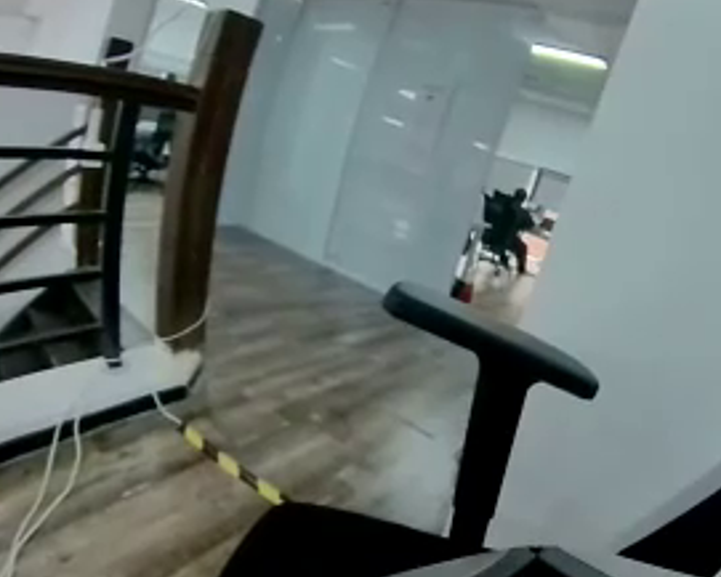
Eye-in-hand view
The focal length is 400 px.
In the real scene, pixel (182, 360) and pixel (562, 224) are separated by five feet, point to point.
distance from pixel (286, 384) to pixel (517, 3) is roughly nine feet
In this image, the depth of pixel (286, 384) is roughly six feet.
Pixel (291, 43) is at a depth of thirteen feet.
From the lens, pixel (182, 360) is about five feet away.
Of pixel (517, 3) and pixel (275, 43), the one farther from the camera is pixel (275, 43).
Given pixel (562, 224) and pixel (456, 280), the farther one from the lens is pixel (456, 280).
